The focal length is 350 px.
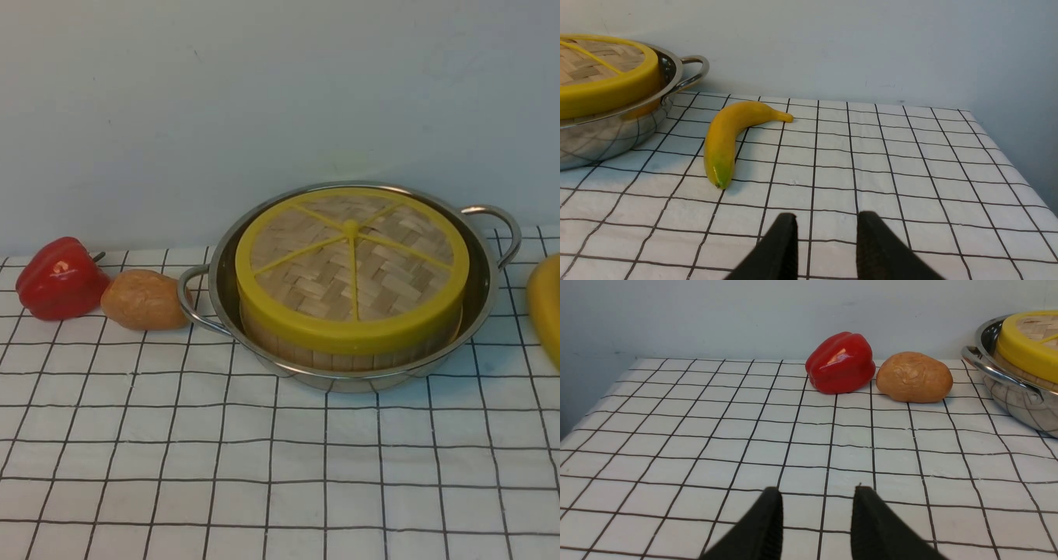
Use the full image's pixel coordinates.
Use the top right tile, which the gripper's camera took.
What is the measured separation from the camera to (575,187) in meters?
0.366

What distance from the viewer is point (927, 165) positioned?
44.6cm

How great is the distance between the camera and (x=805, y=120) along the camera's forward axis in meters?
0.522

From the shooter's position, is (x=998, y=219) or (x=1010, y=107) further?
(x=1010, y=107)

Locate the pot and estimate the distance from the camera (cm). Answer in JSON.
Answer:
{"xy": [610, 131], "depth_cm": 37.3}

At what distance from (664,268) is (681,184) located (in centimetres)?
10.8

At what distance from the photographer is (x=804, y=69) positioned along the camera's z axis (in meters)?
0.556

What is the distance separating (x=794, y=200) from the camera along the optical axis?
1.223 feet

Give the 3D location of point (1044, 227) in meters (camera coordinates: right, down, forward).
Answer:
(0.236, 0.084, 0.366)

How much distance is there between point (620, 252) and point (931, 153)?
369mm

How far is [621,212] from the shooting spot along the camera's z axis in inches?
13.47

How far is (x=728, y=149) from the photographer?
1.276 feet

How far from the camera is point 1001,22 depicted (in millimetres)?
512

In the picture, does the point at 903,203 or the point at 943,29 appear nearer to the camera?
the point at 903,203

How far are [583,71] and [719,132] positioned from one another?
0.583 ft

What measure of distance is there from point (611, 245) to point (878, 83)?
426 mm

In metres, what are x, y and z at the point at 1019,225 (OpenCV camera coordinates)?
(0.210, 0.082, 0.366)
